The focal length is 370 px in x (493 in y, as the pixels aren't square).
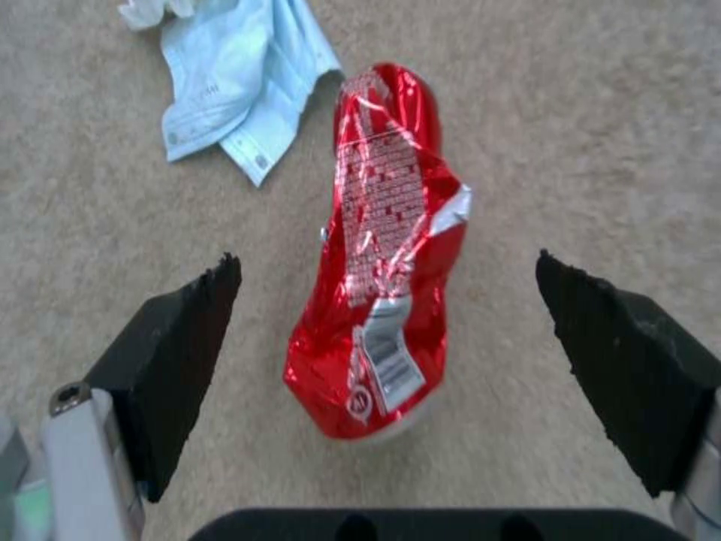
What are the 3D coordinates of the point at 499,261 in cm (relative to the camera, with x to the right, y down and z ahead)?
(6.9, -0.3, 18.4)

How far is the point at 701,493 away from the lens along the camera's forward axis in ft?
0.22

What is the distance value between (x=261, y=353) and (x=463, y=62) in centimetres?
16.9

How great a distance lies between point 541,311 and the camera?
176 millimetres

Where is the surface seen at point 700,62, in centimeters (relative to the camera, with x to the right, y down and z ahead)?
(18.2, -8.4, 19.7)

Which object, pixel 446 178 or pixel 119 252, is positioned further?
pixel 119 252

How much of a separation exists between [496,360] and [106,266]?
22.0 centimetres

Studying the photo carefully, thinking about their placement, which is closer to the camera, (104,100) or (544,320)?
(544,320)

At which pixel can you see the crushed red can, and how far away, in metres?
(384, 249), 0.135 metres

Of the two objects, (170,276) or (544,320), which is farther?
(170,276)

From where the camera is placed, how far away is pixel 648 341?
0.08 meters

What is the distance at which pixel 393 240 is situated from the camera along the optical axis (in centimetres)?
13.4

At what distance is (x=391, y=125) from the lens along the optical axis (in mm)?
140

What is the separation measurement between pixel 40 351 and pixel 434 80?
253 mm

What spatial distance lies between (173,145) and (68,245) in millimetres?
78

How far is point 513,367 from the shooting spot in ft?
0.56

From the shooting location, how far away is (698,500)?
6.8 cm

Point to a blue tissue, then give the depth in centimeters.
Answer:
(240, 98), 21.1 centimeters

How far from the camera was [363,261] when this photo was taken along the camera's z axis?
0.14m
